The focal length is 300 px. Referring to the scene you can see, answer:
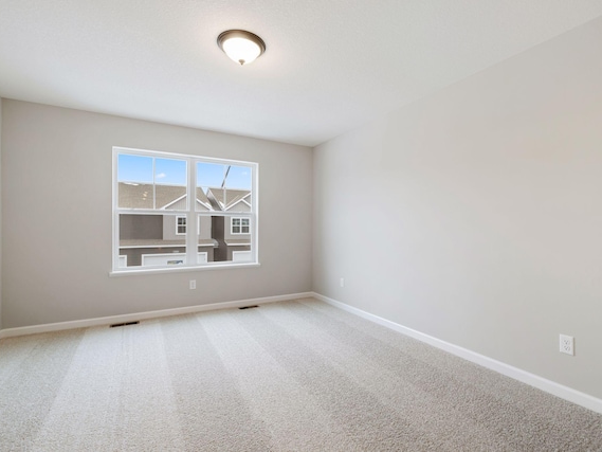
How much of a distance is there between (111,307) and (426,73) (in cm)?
428

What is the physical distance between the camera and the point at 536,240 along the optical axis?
2.15 metres

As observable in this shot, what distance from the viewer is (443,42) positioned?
7.04 ft

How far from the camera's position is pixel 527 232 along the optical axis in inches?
87.0

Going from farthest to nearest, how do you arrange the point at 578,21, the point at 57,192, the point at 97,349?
the point at 57,192 → the point at 97,349 → the point at 578,21

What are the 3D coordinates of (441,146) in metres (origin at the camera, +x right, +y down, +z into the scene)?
(1.38, -0.78, 2.88)

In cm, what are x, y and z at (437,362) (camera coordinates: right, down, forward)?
(120, 119, 257)

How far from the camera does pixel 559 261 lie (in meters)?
2.03

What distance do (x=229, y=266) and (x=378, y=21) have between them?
3.49 m

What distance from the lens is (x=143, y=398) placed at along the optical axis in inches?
82.8

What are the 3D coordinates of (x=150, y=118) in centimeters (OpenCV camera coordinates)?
(-186, -134, 383)

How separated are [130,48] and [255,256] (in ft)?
10.00

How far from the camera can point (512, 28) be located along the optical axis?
195 cm

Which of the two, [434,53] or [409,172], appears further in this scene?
[409,172]

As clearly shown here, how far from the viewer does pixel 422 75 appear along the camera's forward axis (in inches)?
103

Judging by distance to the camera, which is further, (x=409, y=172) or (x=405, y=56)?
(x=409, y=172)

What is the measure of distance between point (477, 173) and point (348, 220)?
1878 millimetres

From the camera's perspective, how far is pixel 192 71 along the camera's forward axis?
104 inches

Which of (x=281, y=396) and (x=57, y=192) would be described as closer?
(x=281, y=396)

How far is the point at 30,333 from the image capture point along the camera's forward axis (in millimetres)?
3394

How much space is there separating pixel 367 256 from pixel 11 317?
4019 mm

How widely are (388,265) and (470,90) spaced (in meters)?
1.95

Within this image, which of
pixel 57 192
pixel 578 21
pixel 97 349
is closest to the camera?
pixel 578 21
